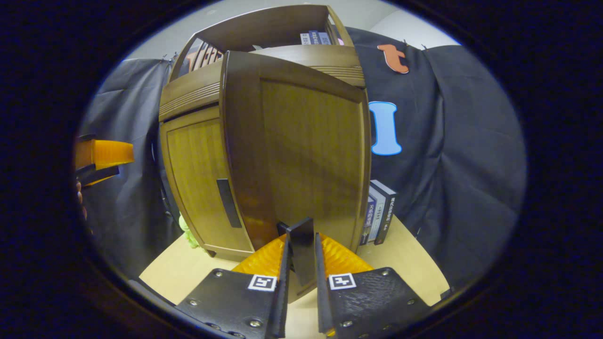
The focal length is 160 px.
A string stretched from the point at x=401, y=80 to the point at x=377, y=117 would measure 0.397m.
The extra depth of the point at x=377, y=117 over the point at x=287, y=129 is 0.558m.
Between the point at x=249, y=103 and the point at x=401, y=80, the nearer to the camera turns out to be the point at x=249, y=103.
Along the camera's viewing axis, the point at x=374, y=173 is 0.766m out.
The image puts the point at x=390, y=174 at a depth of 0.750m.
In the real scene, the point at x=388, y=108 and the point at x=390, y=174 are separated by 0.428m, point to point.
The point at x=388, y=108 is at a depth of 0.672m.
